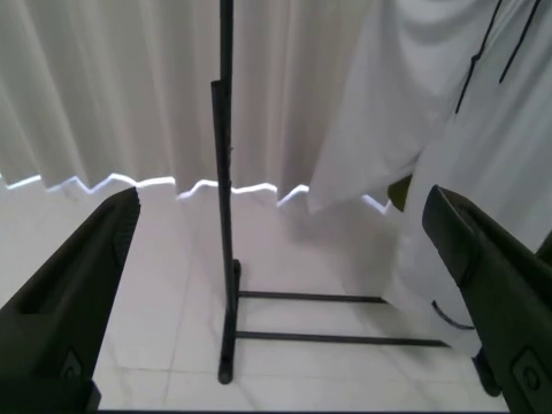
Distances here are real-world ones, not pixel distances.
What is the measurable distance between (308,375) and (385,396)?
0.687 ft

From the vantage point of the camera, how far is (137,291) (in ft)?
3.935

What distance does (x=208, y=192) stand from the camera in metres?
1.595

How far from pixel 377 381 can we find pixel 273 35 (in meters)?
1.092

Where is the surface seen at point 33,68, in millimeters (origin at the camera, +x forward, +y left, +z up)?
(1251, 849, 487)

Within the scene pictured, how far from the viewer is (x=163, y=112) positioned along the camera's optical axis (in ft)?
4.397

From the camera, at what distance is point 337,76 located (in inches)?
50.85

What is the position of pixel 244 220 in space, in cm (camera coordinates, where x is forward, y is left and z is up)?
(149.1, 12.7, -5.3)

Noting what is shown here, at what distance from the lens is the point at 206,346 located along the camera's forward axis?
3.537 feet

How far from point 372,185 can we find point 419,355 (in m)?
0.584

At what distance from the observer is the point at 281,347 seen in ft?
3.597

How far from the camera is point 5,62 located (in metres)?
1.215

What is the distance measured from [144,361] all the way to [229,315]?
27.1cm

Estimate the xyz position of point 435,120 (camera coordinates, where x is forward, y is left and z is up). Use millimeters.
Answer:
(690, -286, 156)

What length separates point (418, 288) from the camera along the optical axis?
89.6cm

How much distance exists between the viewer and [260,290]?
1.248 meters

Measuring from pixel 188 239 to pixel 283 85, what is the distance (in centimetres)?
65.5

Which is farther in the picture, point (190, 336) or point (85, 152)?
point (85, 152)

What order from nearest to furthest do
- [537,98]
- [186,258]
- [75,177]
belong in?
[537,98], [186,258], [75,177]

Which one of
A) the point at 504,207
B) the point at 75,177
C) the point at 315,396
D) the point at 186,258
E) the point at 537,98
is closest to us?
the point at 537,98

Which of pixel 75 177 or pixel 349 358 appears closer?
pixel 349 358

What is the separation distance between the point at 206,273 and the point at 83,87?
0.823 m

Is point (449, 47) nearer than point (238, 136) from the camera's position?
Yes
